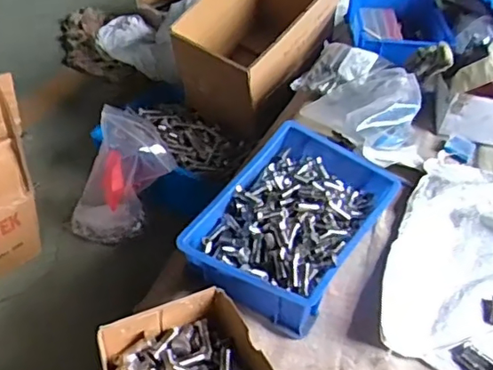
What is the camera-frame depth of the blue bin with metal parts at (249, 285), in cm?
70.6
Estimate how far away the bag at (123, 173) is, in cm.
108.7
